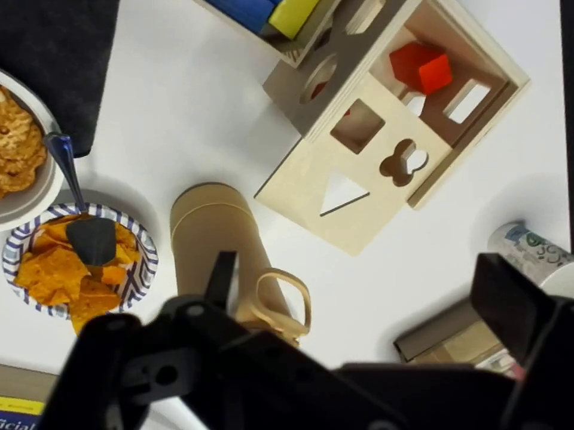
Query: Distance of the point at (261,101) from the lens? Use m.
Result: around 0.450 metres
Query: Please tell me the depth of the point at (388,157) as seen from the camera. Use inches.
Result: around 16.3 inches
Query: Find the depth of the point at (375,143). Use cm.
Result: around 36.6 centimetres
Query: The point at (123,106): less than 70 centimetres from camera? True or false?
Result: true
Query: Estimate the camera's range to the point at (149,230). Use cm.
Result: around 49.3 centimetres
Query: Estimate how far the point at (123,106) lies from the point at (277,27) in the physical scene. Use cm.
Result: around 16.3 centimetres
